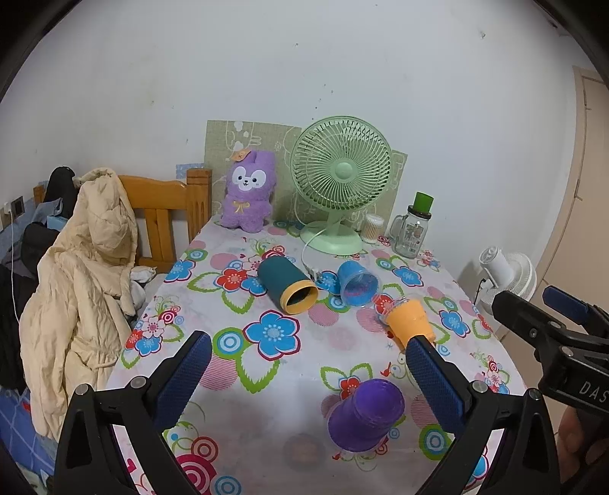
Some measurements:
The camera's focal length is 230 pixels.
The range from the camera to the point at <438, 364> is 79mm.
The distance from the camera to the point at <230, 339> is 311mm.
The distance from the camera to the tablecloth at <289, 385> is 268mm.
The point at <340, 298> lies at roughly 432mm from the camera.
The distance from the camera to the point at <226, 228> is 603mm.
Looking at the point at <365, 338> and the point at <455, 420>, the camera sits closer to the point at <455, 420>.
In this image, the depth of the point at <180, 96> is roughly 465mm.
